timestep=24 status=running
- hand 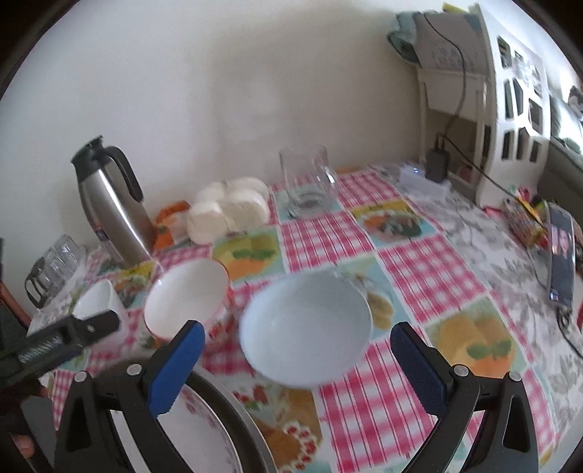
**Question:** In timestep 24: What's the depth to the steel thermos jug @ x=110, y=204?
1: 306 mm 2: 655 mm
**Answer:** 1

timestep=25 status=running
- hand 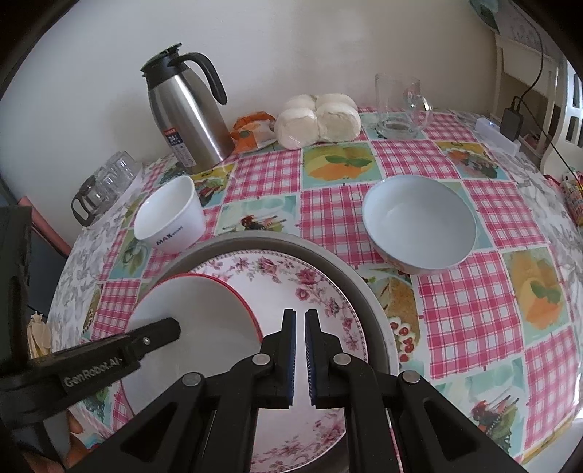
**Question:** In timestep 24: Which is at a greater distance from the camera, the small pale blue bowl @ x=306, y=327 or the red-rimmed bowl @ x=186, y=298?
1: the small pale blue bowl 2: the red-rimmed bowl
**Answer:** 2

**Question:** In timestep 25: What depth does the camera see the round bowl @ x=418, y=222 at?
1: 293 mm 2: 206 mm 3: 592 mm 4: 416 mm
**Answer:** 2

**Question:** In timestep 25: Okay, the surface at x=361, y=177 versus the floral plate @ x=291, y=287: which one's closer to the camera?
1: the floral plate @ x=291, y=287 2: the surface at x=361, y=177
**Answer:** 1

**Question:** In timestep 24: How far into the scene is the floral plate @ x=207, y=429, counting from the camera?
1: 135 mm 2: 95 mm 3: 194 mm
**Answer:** 1

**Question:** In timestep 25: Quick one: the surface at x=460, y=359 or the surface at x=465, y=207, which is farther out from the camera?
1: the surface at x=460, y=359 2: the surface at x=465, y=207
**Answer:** 2

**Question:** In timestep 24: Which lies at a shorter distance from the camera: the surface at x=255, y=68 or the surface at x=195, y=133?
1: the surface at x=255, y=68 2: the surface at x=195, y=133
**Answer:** 1

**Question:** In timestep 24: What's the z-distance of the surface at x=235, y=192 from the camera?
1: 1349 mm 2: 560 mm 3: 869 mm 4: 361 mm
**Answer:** 4

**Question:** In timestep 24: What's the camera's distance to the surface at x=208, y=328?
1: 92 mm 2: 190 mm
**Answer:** 2

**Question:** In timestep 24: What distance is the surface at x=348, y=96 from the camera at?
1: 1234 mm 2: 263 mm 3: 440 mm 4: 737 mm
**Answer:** 3

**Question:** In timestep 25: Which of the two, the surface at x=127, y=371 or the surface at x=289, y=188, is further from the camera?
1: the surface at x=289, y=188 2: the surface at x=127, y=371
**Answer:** 1

